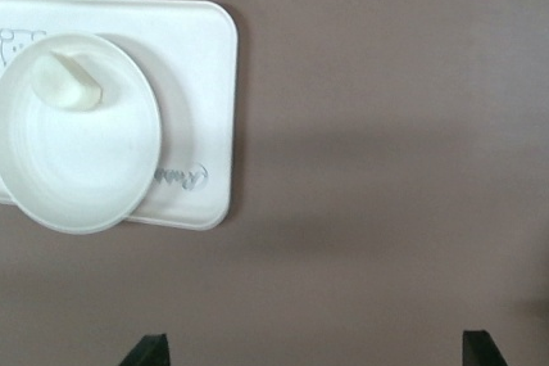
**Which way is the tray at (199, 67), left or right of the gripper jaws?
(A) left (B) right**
A

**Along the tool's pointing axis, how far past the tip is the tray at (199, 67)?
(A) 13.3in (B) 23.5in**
A

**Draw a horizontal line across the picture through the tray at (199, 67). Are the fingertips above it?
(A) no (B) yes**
A

